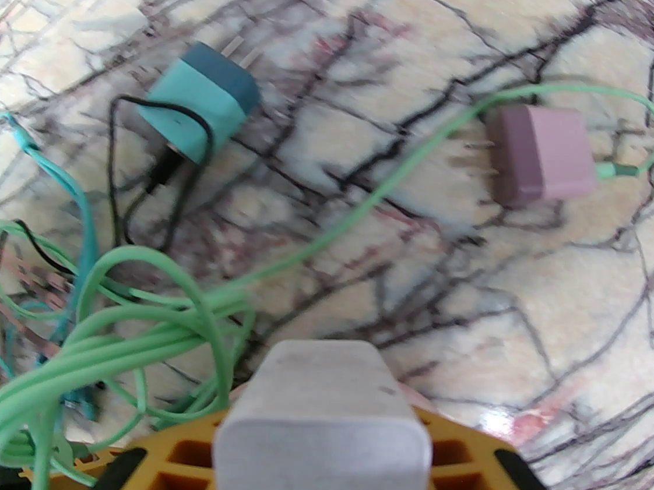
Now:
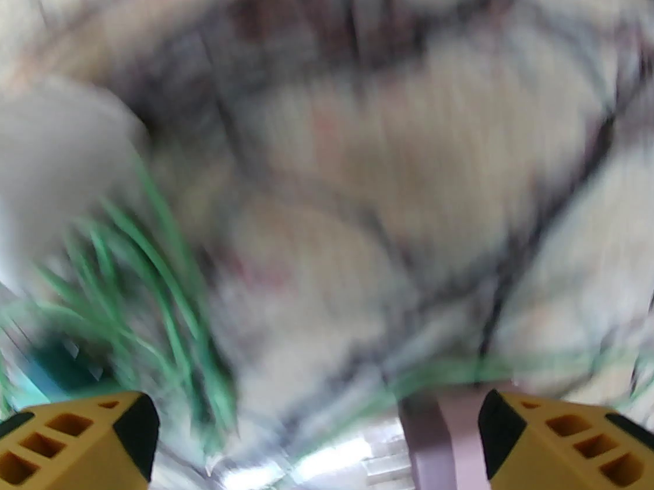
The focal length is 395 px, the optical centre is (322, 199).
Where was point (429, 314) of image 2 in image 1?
[499, 69]
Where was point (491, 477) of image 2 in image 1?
on the gripper
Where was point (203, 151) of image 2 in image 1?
out of view
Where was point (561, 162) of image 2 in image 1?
[565, 19]
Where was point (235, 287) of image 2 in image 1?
[381, 35]
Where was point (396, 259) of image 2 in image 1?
[478, 36]
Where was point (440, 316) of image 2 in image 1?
[506, 72]
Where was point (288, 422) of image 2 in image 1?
[404, 130]
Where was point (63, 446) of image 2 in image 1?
on the gripper
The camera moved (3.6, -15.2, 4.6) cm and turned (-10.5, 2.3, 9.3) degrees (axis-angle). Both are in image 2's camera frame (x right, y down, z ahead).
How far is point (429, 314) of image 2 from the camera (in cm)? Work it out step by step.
Match in image 1: (499, 69)
Lens distortion: too large to triangulate
Depth by eye ≈ 12.2 cm
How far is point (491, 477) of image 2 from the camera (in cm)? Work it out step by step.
Match in image 1: it moves with the camera, so can't triangulate
Depth by eye ≈ 7.3 cm
